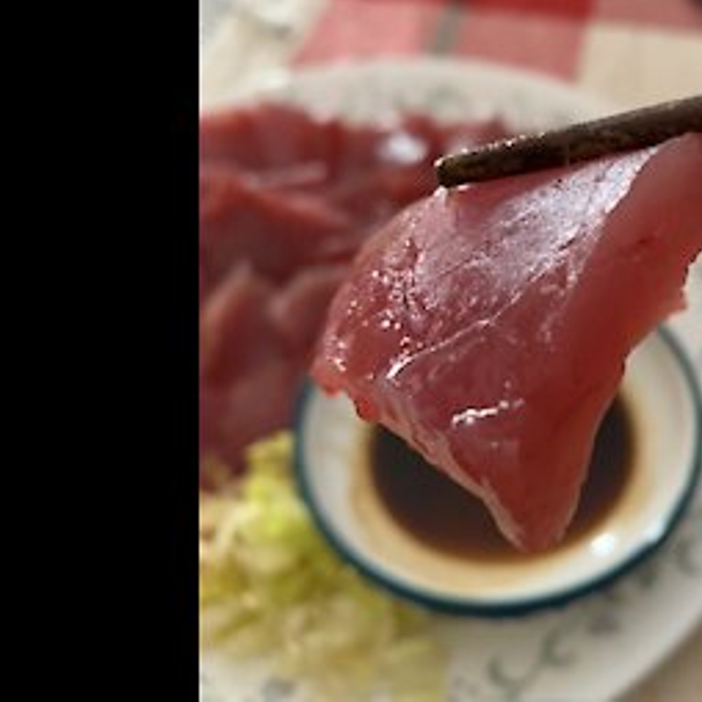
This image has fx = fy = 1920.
### Taking depth into account, what's the distance between the raw tuna slice at (523, 313) and the soy sauce dish at (460, 529) in inches? Digits only.
6

### Say which is more distant from the camera: the soy sauce or the raw tuna slice at (523, 313).
soy sauce

### Tell me if point (609, 189) is farther away than the soy sauce dish at (460, 529).
no

### Need to know the nearer one: point (653, 551) or point (415, 310).
point (415, 310)

### Could you check if point (559, 216) is closer to the camera than 5 inches?
no

### I want to know how far the soy sauce at (468, 512) is from point (653, 551). I need it in inches. Digits only.
2

### How long would a straight line from point (415, 310) to point (559, 216) be in inches? Digits only.
1

